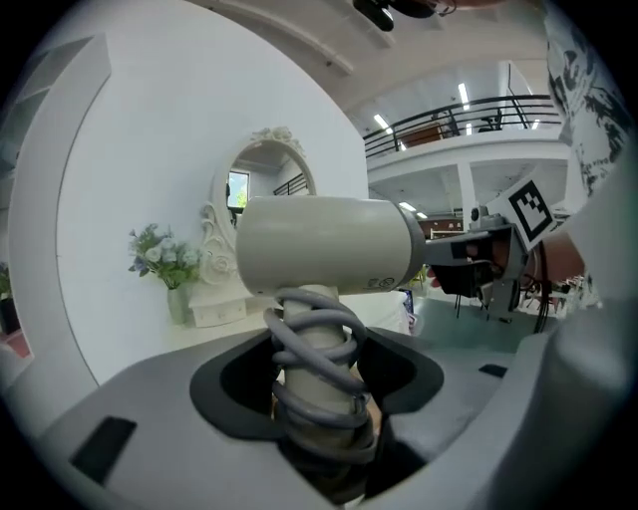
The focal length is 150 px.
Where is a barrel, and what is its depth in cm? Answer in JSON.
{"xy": [329, 245], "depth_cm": 7.5}
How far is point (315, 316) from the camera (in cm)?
6.4
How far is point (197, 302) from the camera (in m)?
0.389
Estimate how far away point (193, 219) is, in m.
0.450
